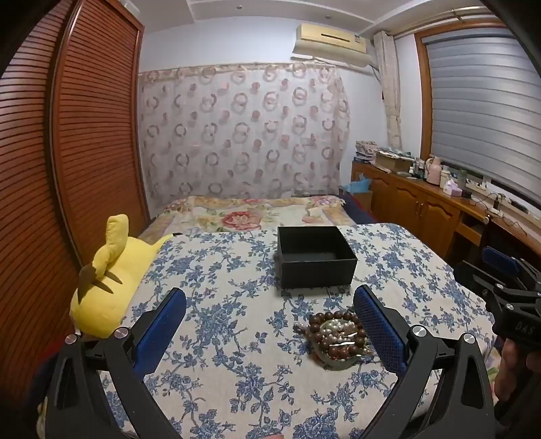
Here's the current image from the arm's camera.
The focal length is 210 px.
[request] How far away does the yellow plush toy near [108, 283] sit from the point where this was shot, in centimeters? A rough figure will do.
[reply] 44 cm
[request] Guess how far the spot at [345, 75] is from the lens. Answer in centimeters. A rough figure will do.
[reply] 181 cm
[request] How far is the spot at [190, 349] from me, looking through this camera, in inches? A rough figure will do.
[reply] 9 in
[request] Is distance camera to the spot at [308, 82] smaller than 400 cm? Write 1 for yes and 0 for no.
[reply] 1
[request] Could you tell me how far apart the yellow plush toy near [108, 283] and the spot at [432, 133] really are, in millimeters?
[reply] 2552 mm
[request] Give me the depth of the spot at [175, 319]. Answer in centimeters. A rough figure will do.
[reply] 9 cm
